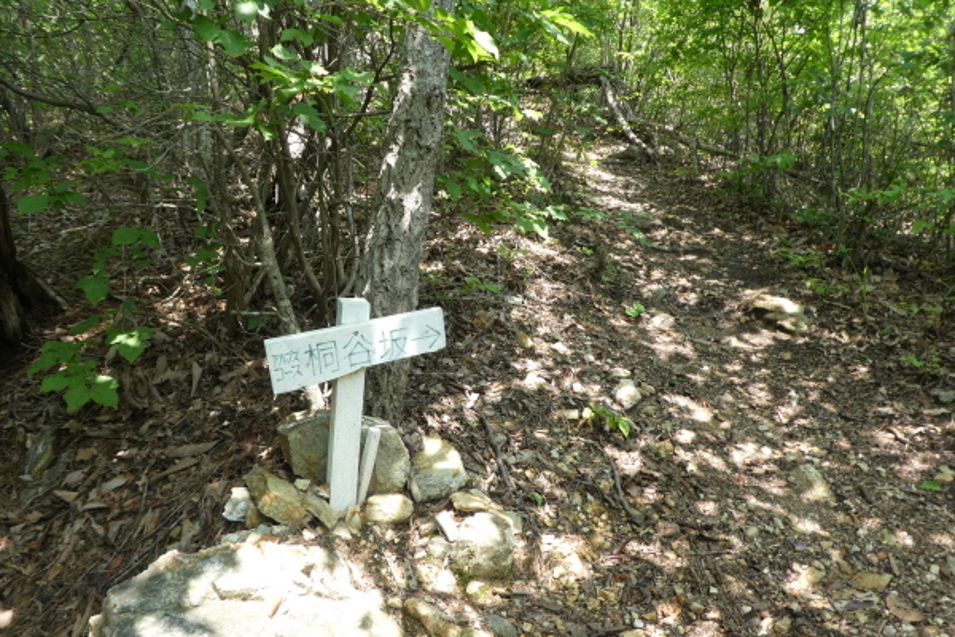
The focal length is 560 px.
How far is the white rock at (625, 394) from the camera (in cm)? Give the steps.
Edges: (616, 384), (637, 404)
Physical span ≈ 21.4 cm
Span in pixels = sqrt((637 - 616)^2 + (404 - 384)^2) = 29 px
Distance = focal length * physical span / span in pixels = 560 * 21.4 / 29 = 413.2 cm
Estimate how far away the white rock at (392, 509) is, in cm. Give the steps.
Edges: (363, 509), (414, 509)
Physical span ≈ 25.0 cm
Span in pixels = 414 - 363 = 51 px
Distance = focal length * physical span / span in pixels = 560 * 25.0 / 51 = 274.5 cm
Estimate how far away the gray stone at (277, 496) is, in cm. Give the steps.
Edges: (244, 481), (311, 516)
Physical span ≈ 35.3 cm
Span in pixels = sqrt((311 - 244)^2 + (516 - 481)^2) = 76 px
Distance = focal length * physical span / span in pixels = 560 * 35.3 / 76 = 260.1 cm
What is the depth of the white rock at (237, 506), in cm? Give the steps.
Edges: (237, 486), (237, 522)
Physical span ≈ 16.8 cm
Span in pixels = 522 - 486 = 36 px
Distance = focal length * physical span / span in pixels = 560 * 16.8 / 36 = 261.3 cm
